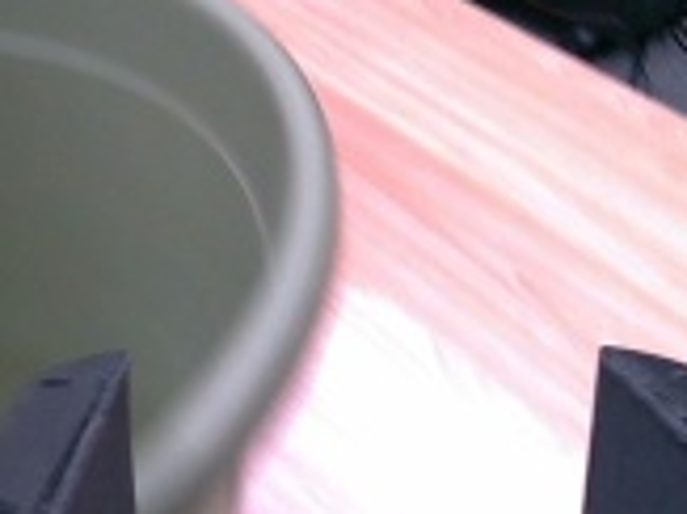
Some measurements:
The spot at x=642, y=225 closer than 22 cm to the lens? nope
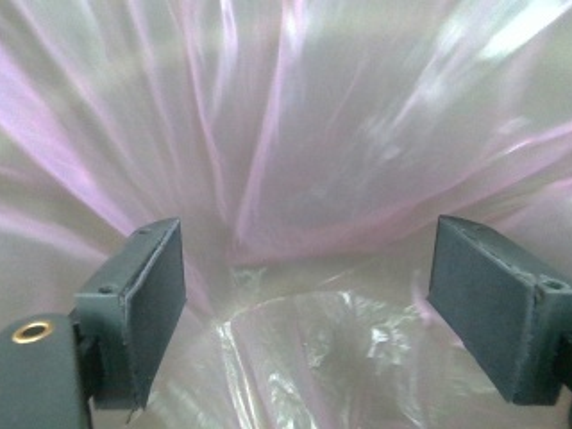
The spot at x=537, y=385 closer than 3 cm to the lens? nope
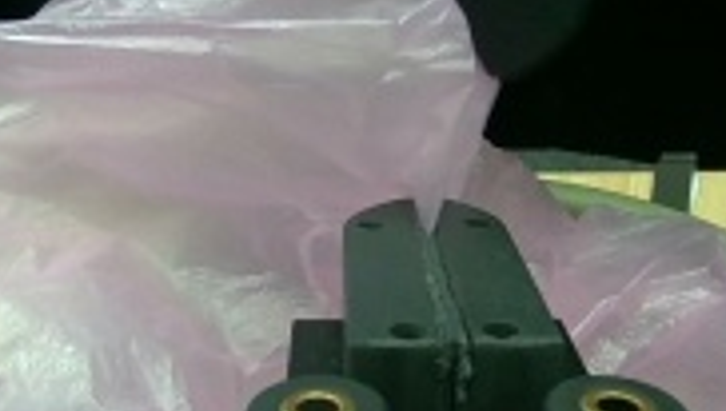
The spot at x=424, y=205 closer than 6.6 cm to the lens? nope
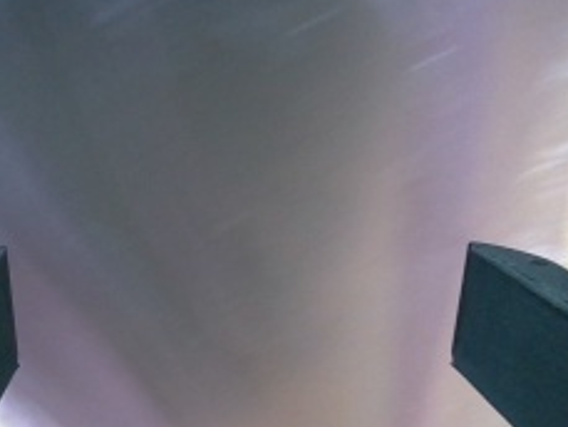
The spot at x=266, y=346 closer than 36 cm to the lens? yep
